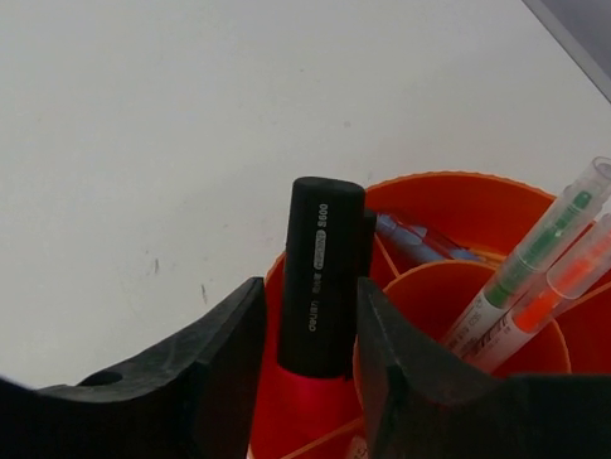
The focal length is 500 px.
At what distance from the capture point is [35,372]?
11.62 inches

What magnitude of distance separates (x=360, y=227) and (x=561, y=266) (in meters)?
0.06

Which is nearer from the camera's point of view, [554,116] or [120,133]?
[554,116]

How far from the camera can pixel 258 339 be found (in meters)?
0.14

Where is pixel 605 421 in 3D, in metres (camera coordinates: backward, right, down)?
(-0.031, 0.019, 0.013)

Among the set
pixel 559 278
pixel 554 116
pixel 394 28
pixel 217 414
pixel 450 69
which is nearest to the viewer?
pixel 217 414

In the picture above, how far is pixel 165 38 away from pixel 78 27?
80mm

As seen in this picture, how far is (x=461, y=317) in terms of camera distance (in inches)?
6.29

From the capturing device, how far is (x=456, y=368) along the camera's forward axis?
8.0 centimetres

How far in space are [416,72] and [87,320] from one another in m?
0.26

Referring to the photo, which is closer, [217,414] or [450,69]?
[217,414]

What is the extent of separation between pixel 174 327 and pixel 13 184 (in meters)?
0.17

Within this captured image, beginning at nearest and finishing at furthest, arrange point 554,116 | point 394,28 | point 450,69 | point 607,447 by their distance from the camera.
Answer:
1. point 607,447
2. point 554,116
3. point 450,69
4. point 394,28

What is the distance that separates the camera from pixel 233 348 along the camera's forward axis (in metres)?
0.10

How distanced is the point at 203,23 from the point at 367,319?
1.068 ft

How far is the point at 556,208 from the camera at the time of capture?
0.396 feet

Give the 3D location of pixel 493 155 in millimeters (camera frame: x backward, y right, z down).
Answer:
(-289, 112, -44)

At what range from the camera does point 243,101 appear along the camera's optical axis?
339 mm

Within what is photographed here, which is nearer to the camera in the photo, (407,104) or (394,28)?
(407,104)

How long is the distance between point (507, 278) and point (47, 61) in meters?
0.39

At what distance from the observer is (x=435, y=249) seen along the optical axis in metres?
0.18

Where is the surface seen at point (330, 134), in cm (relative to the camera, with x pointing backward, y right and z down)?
(-31.6, 1.6, -6.1)

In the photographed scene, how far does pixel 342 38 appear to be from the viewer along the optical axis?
344 millimetres
